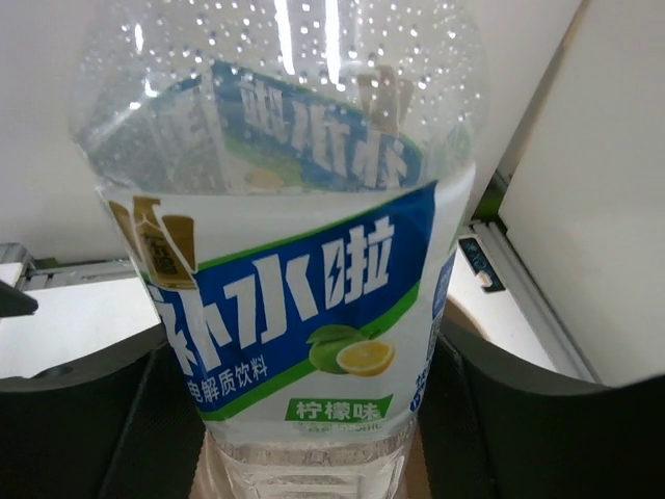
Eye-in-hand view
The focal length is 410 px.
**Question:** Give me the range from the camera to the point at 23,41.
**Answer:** 0.403 m

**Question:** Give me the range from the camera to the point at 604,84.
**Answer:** 0.450 m

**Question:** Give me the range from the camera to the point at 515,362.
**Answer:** 0.085 m

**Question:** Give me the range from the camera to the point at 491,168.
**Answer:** 0.652 m

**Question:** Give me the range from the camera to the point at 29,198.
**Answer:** 0.547 m

